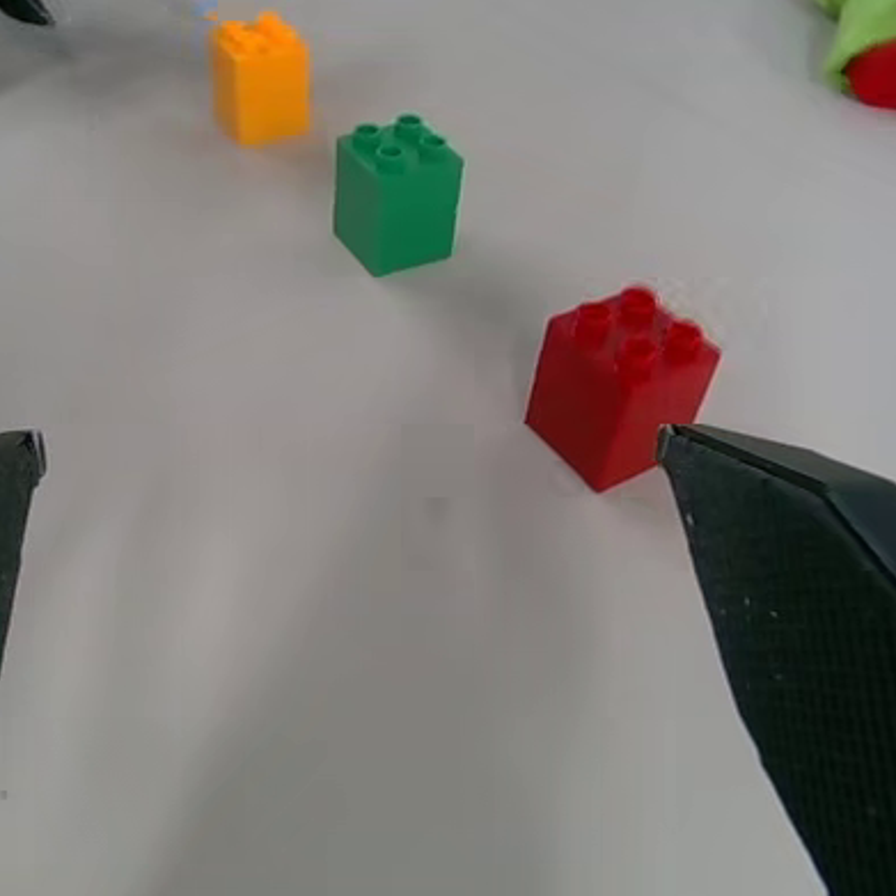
> If the green cube at 397,202 should be pushed away from the orange-yellow cube at 260,60, do the fingers go on its left or right side in the camera image?
[1] right
[2] left
2
> If a robot used the green cube at 397,202's position as its estimate of where the red cube at 626,370 is, which way would that estimate be off in the image, right or left?
[1] left
[2] right
1
> If the orange-yellow cube at 260,60 rolls and bumps the red cube at 626,370, does the red cube at 626,370 get pushed right or left as the camera sees it?
[1] right
[2] left
1
